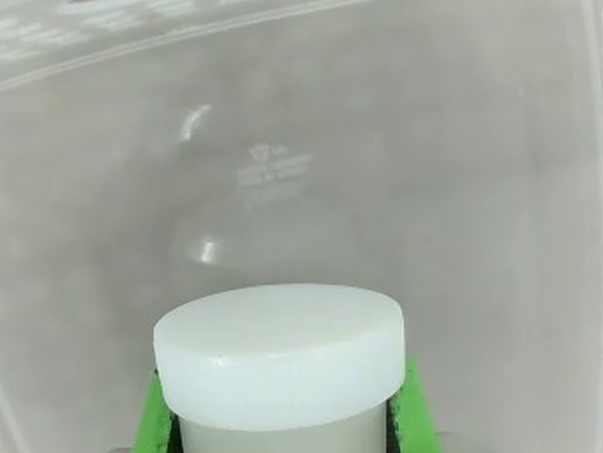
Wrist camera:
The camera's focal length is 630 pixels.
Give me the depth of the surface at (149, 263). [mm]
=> Approx. 158 mm.
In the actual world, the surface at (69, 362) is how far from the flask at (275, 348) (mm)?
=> Approx. 77 mm.
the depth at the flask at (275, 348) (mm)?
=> Approx. 115 mm.
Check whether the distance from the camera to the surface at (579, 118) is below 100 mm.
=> No.
